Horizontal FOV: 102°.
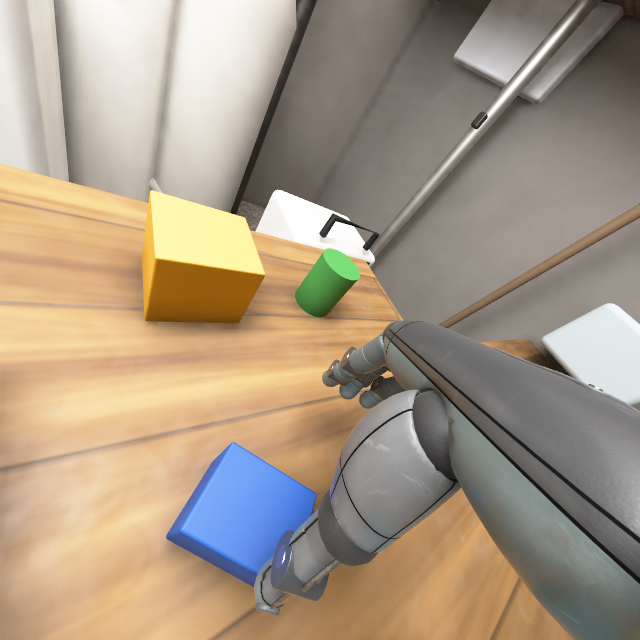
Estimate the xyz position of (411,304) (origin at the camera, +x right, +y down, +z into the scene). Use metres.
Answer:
(0.560, -0.095, 1.564)

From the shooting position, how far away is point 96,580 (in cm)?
13.7

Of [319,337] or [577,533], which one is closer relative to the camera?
[577,533]

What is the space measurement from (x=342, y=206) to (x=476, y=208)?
1.044 m

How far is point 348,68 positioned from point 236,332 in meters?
2.139

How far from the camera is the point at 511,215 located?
1.182 metres

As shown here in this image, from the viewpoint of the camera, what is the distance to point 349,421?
11.49 inches

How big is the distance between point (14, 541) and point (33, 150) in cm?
91.3

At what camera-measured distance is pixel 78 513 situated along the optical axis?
0.486ft

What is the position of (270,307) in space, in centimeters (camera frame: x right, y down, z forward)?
(-6.5, -1.6, 33.7)

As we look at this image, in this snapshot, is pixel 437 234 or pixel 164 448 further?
pixel 437 234

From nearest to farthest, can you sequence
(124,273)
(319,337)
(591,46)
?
(124,273), (319,337), (591,46)

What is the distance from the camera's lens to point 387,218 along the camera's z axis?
1721 mm

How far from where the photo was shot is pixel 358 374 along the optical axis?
18.7 centimetres

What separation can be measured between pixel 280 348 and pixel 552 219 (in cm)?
135.6

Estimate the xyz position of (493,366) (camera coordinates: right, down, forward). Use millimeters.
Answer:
(50, 14, 74)

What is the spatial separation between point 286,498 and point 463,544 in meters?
0.241

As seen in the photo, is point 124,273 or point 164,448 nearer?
point 164,448

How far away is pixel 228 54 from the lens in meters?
0.852

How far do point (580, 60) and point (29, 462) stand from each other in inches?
73.24

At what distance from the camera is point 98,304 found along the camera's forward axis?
224 mm

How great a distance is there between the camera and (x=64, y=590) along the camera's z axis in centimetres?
13.1

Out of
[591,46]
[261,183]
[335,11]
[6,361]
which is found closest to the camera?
[6,361]
